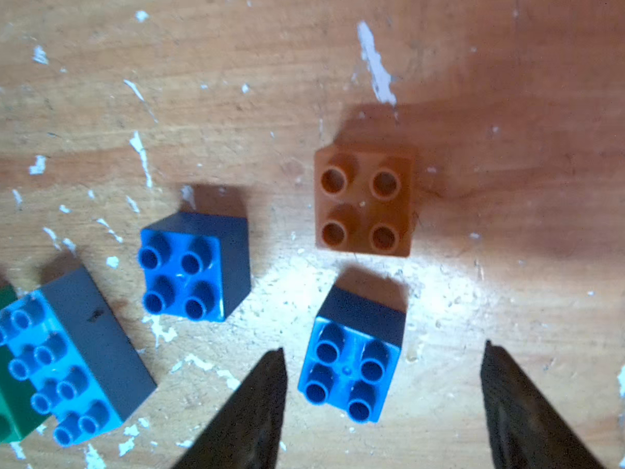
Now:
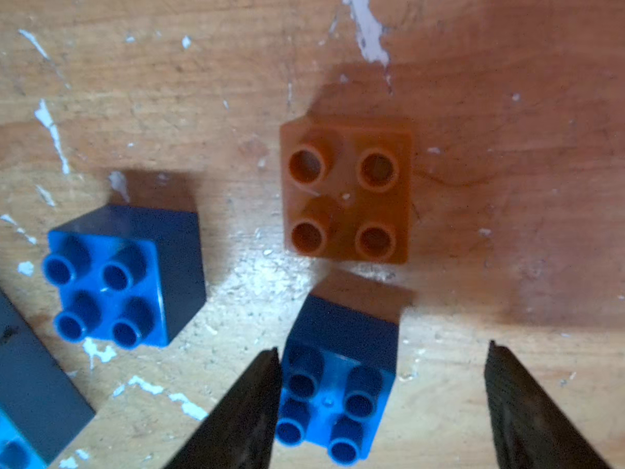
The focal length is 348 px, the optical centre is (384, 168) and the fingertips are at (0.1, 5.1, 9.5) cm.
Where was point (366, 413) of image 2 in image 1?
[378, 378]
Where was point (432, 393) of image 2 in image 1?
[434, 374]
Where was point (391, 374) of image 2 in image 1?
[397, 349]
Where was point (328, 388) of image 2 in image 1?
[347, 358]
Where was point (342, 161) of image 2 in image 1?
[359, 178]
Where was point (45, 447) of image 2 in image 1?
[121, 407]
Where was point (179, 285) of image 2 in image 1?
[231, 277]
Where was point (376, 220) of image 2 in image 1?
[384, 222]
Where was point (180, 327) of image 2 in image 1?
[230, 312]
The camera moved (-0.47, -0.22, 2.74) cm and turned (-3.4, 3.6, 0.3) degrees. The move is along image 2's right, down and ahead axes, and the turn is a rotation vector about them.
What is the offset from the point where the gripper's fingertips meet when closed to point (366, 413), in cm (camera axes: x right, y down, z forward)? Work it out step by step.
Match in image 1: (378, 378)
Lens distortion: small
Without the rotation = (378, 378) rotated by (3.4, -3.6, -0.3) degrees = (358, 351)
Disparity in y = 351 - 413 = -62 px
Pixels from centre = 351 - 168 = 183 px
Depth = (focal length * move down - pixels from centre * move ahead) / disparity = (348 * (-0.22) - 183 * 2.74) / (-62) = (-76.56 - 501.42) / (-62) = -577.98 / (-62) = 9.3 cm
Right of the camera: about -0.5 cm
Down from the camera: about 6.1 cm
Offset = (right, down, depth) - fingertips = (-0.5, 6.1, 9.3) - (0.1, 5.1, 9.5) = (-0.6, 1.0, -0.2) cm
Is that point where the fingertips would close? yes
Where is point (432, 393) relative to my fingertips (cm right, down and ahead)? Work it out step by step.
Match in image 1: (434, 374)
Lens distortion: small
Without the rotation = (434, 374) rotated by (3.4, -3.6, -0.3) degrees = (412, 346)
Disparity in y = 346 - 393 = -47 px
Pixels from centre = 346 - 168 = 178 px
Depth = (focal length * move down - pixels from centre * move ahead) / disparity = (348 * (-0.22) - 178 * 2.74) / (-47) = (-76.56 - 487.72) / (-47) = -564.28 / (-47) = 12.0 cm
Right of the camera: about 1.7 cm
Down from the camera: about 7.2 cm
Offset = (right, down, depth) - fingertips = (1.7, 7.2, 12.0) - (0.1, 5.1, 9.5) = (1.6, 2.1, 2.5) cm
Is that point where the fingertips would close? no
